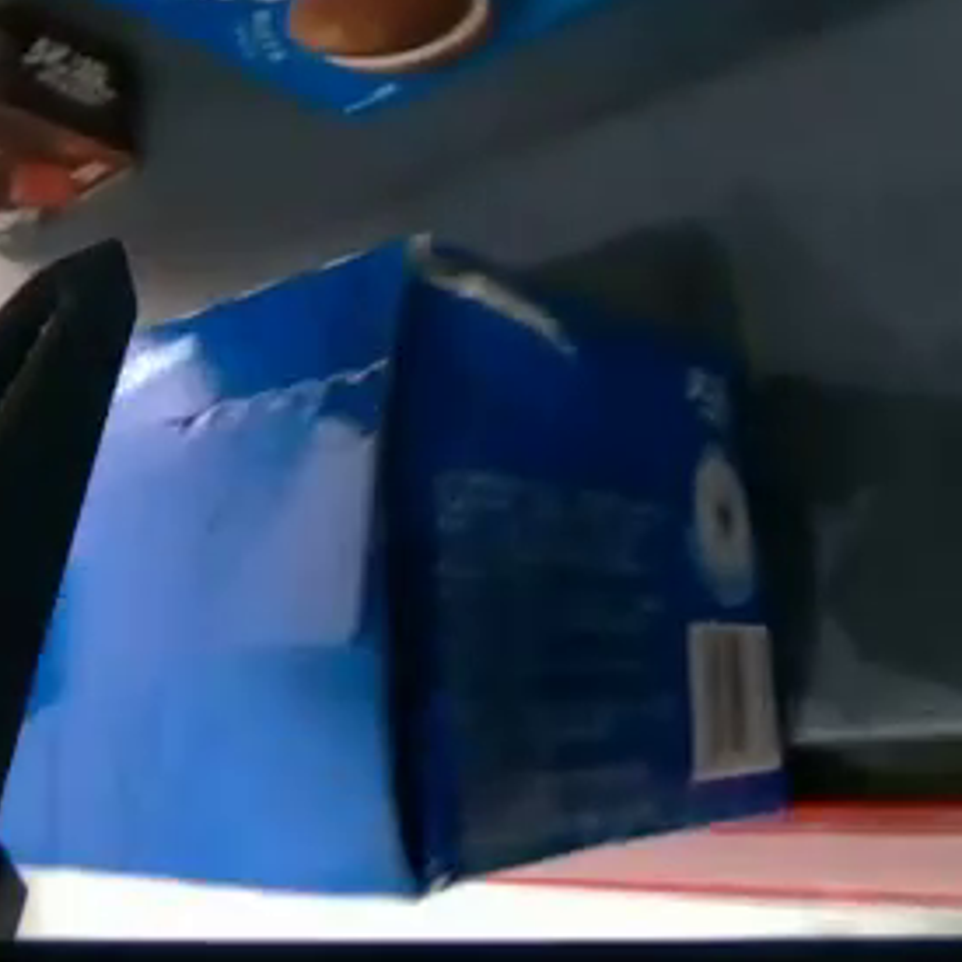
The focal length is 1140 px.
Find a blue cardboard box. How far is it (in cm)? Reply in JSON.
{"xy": [418, 578], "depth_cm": 13.3}
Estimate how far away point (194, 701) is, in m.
0.147
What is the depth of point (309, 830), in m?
0.131
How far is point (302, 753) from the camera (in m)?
0.133
